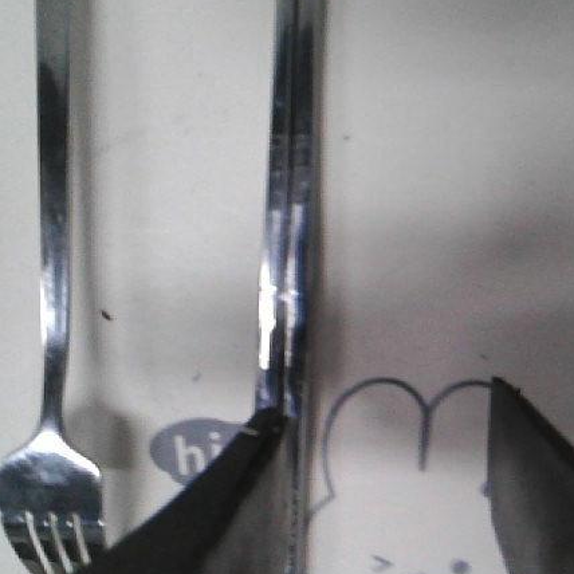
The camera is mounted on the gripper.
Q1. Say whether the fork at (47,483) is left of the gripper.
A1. yes

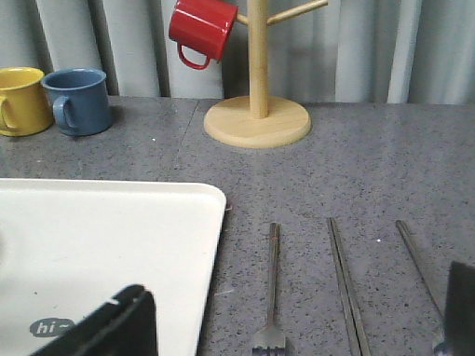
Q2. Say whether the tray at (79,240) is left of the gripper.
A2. yes

